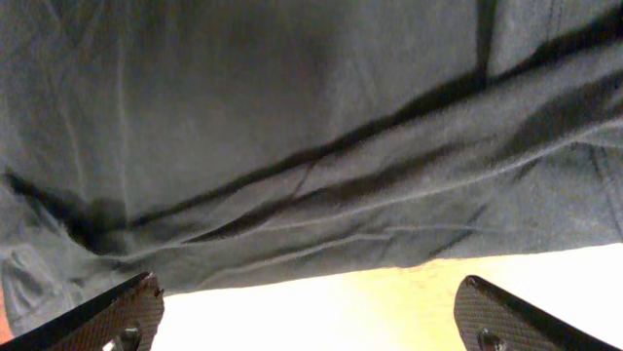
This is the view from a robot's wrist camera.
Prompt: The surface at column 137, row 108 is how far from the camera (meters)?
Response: 0.252

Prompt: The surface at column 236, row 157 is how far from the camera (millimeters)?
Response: 233

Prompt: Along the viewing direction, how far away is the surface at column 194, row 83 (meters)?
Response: 0.223

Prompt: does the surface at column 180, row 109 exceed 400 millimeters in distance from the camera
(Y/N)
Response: N

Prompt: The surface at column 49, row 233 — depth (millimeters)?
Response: 375

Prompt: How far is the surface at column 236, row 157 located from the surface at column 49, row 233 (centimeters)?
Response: 30.6

